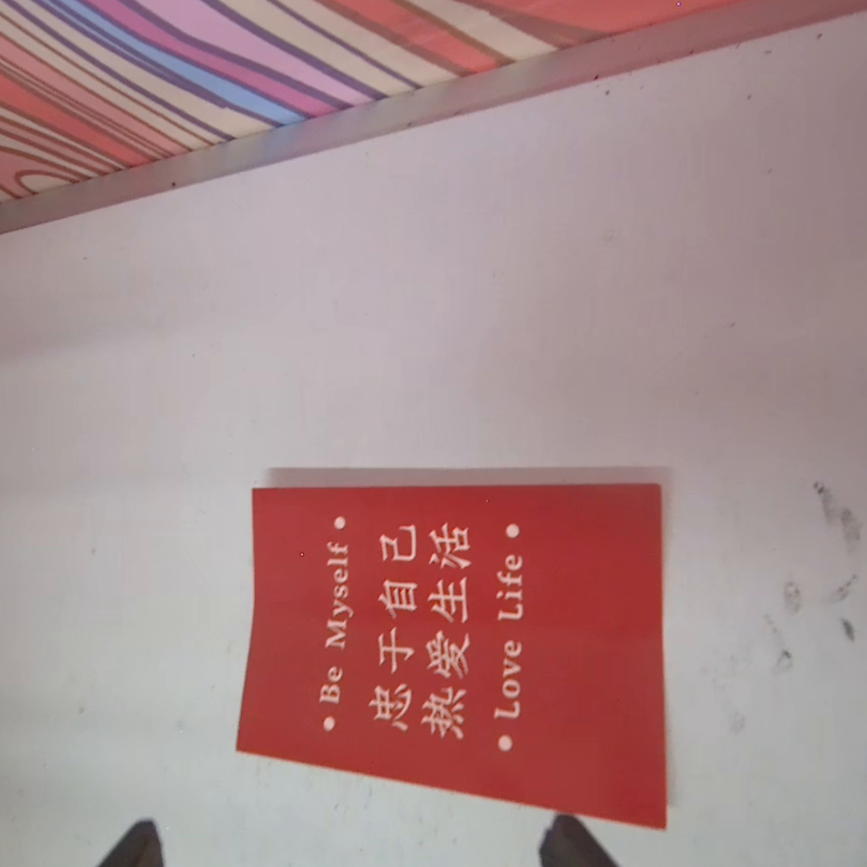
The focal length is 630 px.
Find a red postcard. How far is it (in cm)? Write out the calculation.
Pixel: (454, 659)
Edge pixels: (248, 656), (662, 656)
Size in pixels = 662 − 248 = 414 px
Physical size ≈ 14.5 cm
Distance = focal length × physical size / size in pixels = 630 × 14.5 / 414 = 22.1 cm
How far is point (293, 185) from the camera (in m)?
0.285
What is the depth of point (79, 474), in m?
0.298
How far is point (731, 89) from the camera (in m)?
0.220
